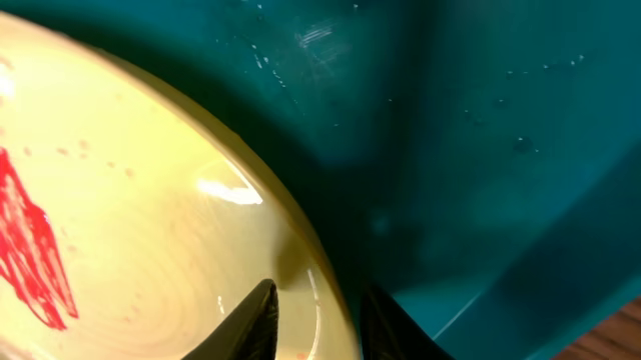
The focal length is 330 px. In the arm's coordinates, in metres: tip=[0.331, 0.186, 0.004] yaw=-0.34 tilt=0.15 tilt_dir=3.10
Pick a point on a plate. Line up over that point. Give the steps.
Plate: pixel (131, 230)
Going straight down, the gripper lands at: (316, 297)
Error right in the picture: about -0.054 m
Error up in the picture: about 0.018 m
Picture right, in the arm's axes = (cos(yaw), sin(yaw)) = (cos(-0.34), sin(-0.34)) = (0.943, -0.333)
Picture up, in the arm's axes = (-sin(yaw), cos(yaw)) = (0.333, 0.943)
Move = error right * picture right + error up * picture up = -0.054 * (0.943, -0.333) + 0.018 * (0.333, 0.943) = (-0.045, 0.035) m
Goal = tip + move = (0.331, 0.186) + (-0.045, 0.035) = (0.286, 0.221) m
Distance to move = sqrt((-0.045)^2 + 0.035^2) = 0.057 m
Lined up to begin with (within 0.02 m)? 0.057 >= 0.02, so no
